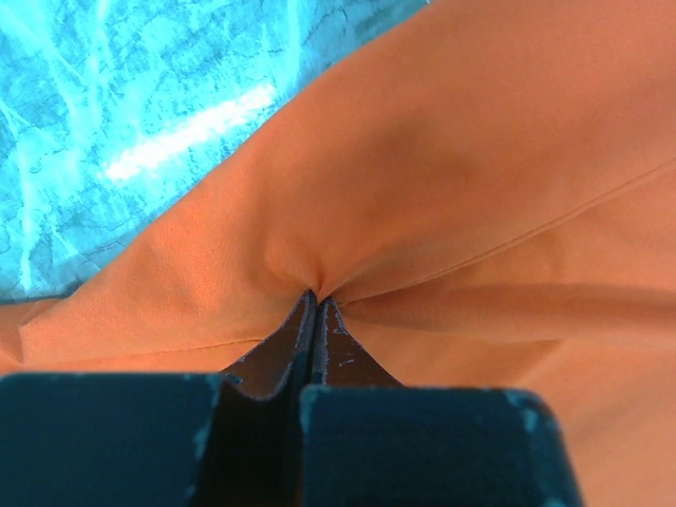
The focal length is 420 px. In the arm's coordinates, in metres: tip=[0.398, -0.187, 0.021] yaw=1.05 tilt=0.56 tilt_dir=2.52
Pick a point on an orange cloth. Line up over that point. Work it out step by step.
Orange cloth: at (468, 184)
Where the gripper would land: (319, 302)
Error right in the image ~ 0.050 m
Error up in the image ~ 0.044 m
Image right, in the arm's axes = (cos(yaw), sin(yaw)) = (cos(1.05), sin(1.05)) = (0.498, 0.867)
Image up, in the arm's axes = (-sin(yaw), cos(yaw)) = (-0.867, 0.498)
Move = error right * image right + error up * image up = 0.050 * (0.498, 0.867) + 0.044 * (-0.867, 0.498) = (-0.013, 0.065) m
Target = tip + move = (0.398, -0.187) + (-0.013, 0.065) = (0.385, -0.122) m
Length of the move = sqrt((-0.013)**2 + 0.065**2) = 0.066 m
Lined up already (within 0.02 m)? 0.066 >= 0.02, so no
